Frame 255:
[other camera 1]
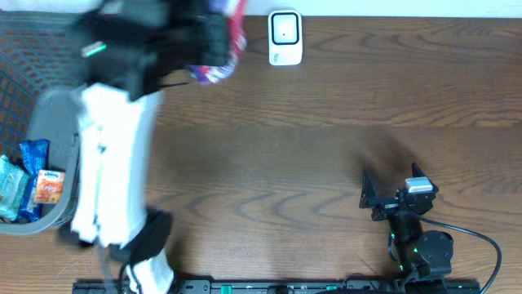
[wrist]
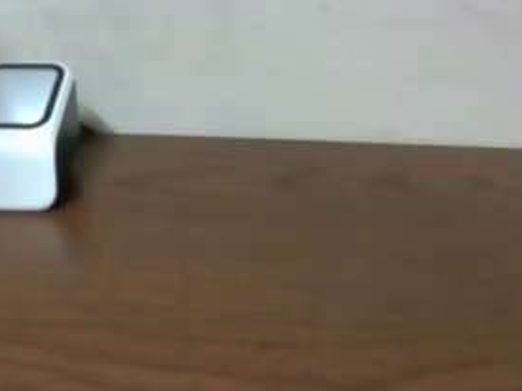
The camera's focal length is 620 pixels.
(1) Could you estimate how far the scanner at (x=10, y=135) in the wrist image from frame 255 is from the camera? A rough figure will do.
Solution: 45 centimetres.
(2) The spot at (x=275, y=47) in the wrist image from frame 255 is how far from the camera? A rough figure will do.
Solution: 58 centimetres.
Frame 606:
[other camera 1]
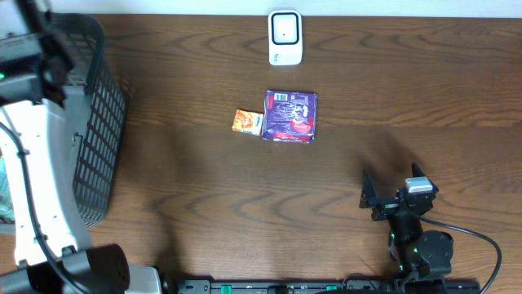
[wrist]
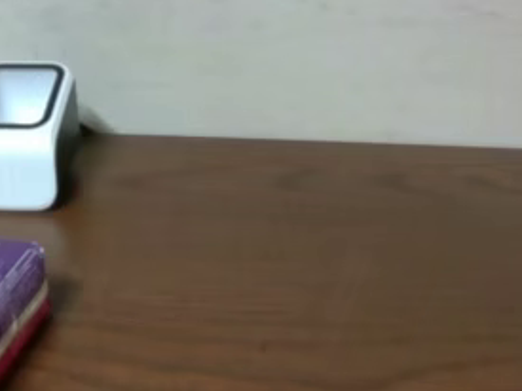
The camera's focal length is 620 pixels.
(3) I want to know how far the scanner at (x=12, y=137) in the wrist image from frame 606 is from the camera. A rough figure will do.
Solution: 45 centimetres.
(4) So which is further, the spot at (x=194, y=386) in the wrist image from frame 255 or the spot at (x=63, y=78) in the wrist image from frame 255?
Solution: The spot at (x=63, y=78) in the wrist image from frame 255.
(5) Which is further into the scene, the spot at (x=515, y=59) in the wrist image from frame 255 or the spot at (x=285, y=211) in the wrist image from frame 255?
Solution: The spot at (x=515, y=59) in the wrist image from frame 255.
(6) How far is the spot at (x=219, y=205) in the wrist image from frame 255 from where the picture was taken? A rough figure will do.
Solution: 50 centimetres.
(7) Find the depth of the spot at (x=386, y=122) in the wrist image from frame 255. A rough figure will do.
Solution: 61 centimetres.
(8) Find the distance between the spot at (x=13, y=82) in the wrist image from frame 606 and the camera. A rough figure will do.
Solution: 50 centimetres.
